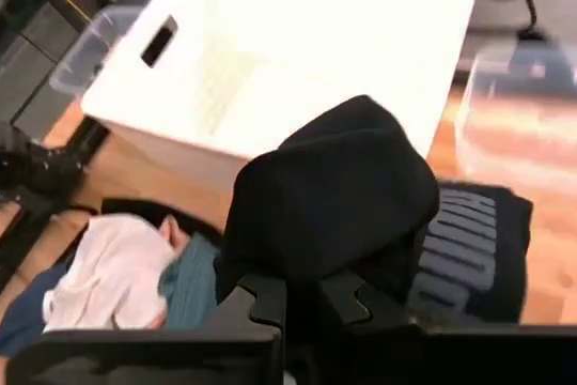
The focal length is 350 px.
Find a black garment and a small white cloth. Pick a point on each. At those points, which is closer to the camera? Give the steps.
Black garment: pixel (336, 194), depth ≈ 9.6 cm
Small white cloth: pixel (106, 297), depth ≈ 49.2 cm
Comparison: 9.6 < 49.2
Answer: black garment
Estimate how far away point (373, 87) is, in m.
0.531
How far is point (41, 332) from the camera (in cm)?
54.8
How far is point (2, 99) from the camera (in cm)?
276.8
